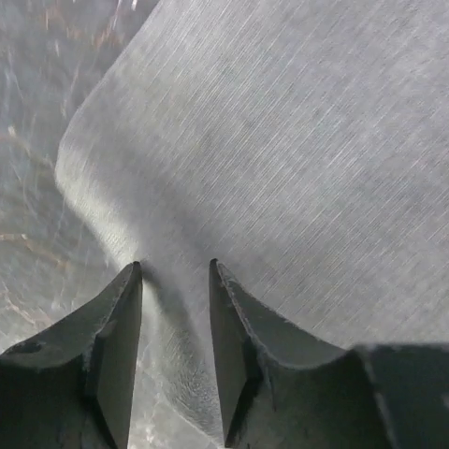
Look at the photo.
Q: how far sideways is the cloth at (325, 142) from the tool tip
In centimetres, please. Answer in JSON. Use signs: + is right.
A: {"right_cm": 6.2}
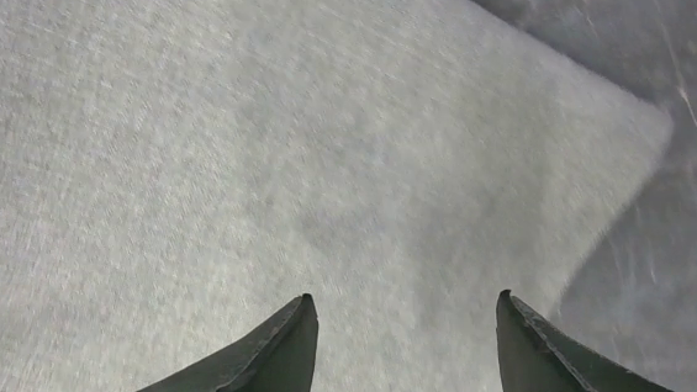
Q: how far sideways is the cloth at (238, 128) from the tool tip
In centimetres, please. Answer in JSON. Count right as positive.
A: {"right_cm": -6.6}
